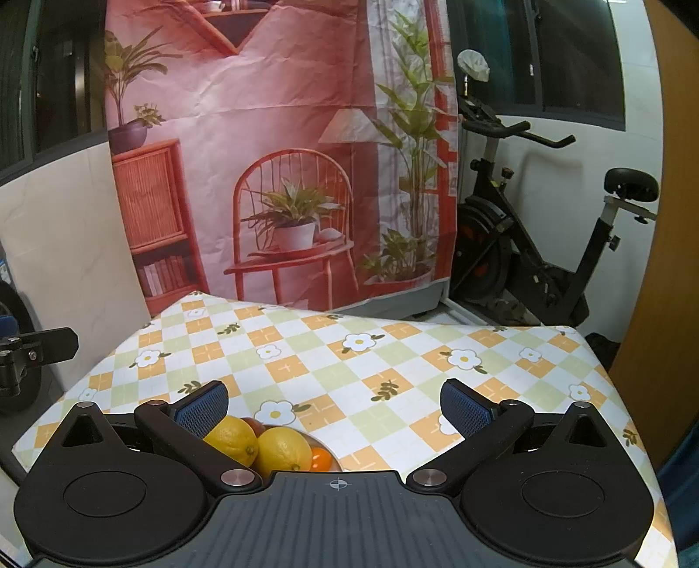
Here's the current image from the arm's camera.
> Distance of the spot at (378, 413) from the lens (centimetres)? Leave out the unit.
41.3
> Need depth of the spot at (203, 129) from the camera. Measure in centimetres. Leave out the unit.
78.3
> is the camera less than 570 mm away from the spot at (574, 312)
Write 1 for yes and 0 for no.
0
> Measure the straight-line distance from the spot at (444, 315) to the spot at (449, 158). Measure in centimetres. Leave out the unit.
73.1
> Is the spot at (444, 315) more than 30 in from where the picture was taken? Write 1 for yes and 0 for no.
1
